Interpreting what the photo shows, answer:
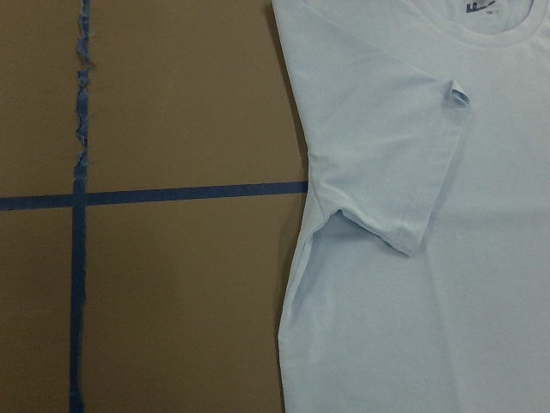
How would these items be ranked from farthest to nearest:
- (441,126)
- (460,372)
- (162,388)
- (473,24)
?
(473,24)
(441,126)
(460,372)
(162,388)

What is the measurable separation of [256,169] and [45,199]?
16.4cm

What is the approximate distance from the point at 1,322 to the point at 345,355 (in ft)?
0.808

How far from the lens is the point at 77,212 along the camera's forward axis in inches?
11.88

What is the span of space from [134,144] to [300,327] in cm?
19.6

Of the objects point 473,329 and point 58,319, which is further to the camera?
point 473,329

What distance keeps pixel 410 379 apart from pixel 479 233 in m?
0.142

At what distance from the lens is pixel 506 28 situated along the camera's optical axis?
1.423 ft

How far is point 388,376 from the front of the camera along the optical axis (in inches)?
12.03

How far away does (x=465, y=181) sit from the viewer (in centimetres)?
36.6

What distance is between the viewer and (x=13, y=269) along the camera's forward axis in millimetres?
283

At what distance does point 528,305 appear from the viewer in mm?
342

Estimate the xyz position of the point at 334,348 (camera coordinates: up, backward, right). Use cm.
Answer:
(-10.6, -30.4, 4.5)

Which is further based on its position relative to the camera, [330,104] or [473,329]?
[330,104]

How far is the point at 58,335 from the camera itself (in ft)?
0.908

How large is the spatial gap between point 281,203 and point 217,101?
0.349 feet

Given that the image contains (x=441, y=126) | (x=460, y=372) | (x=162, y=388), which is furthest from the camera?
(x=441, y=126)

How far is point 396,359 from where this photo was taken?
1.018ft

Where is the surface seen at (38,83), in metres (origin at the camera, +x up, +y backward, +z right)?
(0.102, -0.326, -0.194)

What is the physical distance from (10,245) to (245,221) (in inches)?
6.74

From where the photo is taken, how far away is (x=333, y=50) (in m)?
0.384

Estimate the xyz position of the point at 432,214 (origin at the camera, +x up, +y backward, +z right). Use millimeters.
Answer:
(-5, -352, 138)

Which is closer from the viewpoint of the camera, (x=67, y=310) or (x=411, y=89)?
(x=67, y=310)
